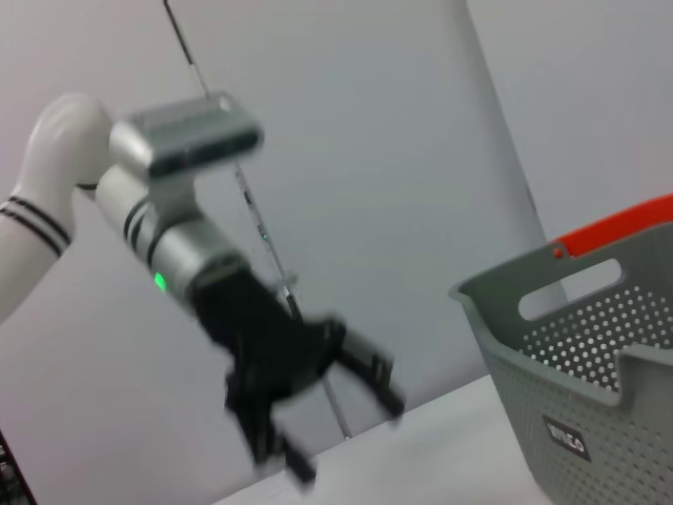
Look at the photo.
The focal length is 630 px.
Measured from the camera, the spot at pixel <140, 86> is 77.5 cm away.
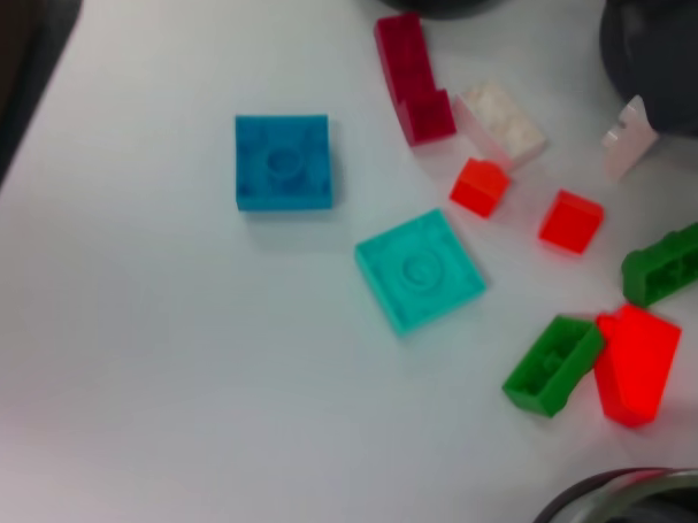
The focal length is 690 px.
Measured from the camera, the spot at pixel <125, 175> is 23.8 cm away.
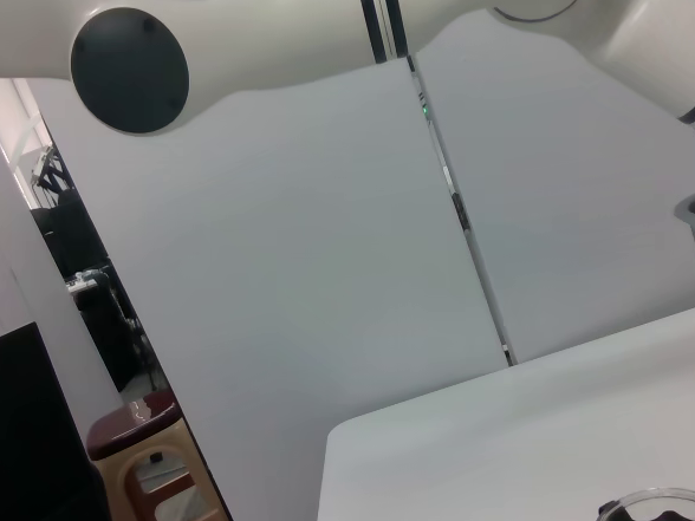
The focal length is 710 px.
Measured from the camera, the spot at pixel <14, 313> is 228.2 cm away.
